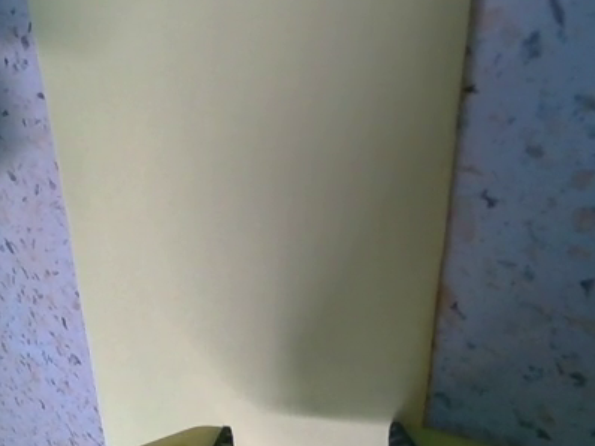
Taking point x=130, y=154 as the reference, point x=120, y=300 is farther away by 2.2 centimeters.
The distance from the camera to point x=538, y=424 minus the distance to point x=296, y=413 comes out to -3.2 centimeters.
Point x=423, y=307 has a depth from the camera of 8.2 centimeters.
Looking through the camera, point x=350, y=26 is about 7.5 centimeters away.
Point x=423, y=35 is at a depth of 6.9 centimeters.
